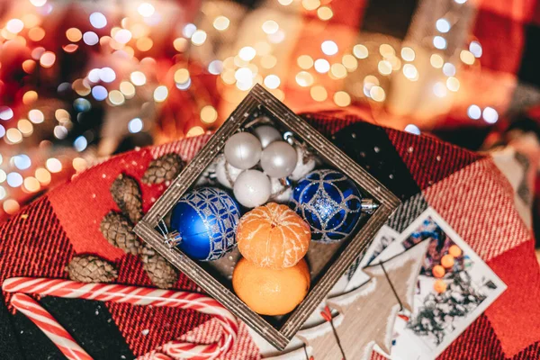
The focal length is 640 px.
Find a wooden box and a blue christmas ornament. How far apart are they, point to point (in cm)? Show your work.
Wooden box: at (318, 252), depth ≈ 58.0 cm
Blue christmas ornament: at (205, 223), depth ≈ 51.8 cm
Gap in the image plane ≈ 10.0 cm
Depth gap = 58.0 - 51.8 = 6.2 cm
Total distance = √(gap in the image plane² + depth gap²) = √(10.0² + 6.2²) = 11.8 cm
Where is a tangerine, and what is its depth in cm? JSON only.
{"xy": [271, 286], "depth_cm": 51.8}
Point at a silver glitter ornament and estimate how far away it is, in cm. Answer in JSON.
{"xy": [252, 188], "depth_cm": 53.5}
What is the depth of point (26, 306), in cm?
56.7
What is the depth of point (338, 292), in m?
0.597
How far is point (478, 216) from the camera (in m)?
0.607
